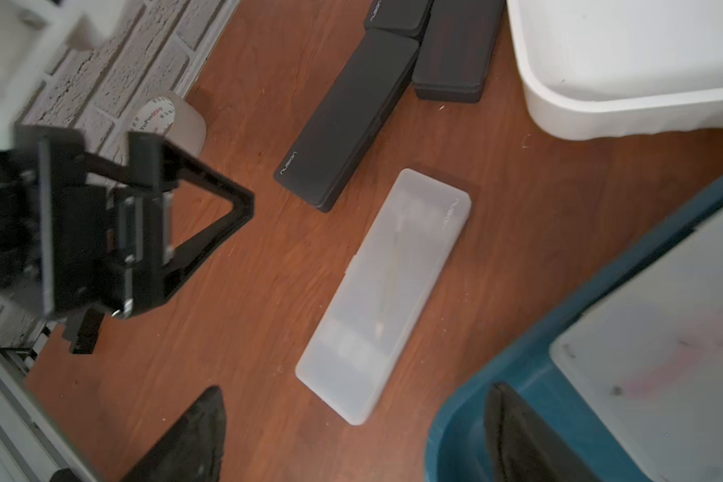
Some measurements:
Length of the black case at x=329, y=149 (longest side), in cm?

19.6 centimetres

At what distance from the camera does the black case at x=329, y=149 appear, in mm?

362 millimetres

